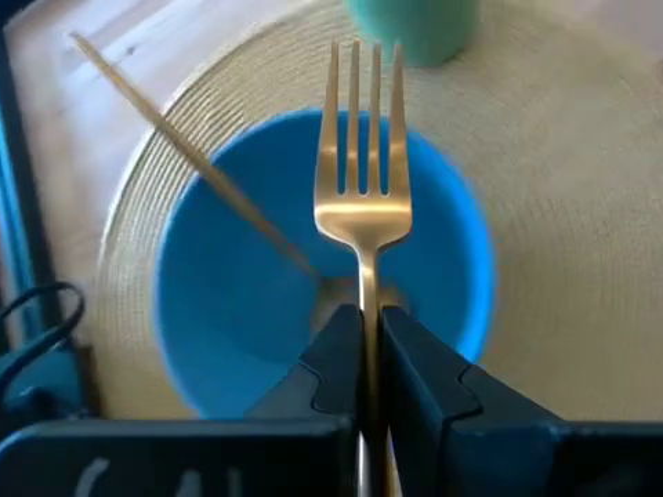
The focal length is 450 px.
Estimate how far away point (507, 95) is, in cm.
24.9
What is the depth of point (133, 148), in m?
0.333
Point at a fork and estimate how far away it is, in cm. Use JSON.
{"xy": [363, 220], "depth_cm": 11.6}
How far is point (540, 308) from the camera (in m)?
0.226
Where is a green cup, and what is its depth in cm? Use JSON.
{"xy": [431, 25], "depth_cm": 20.8}
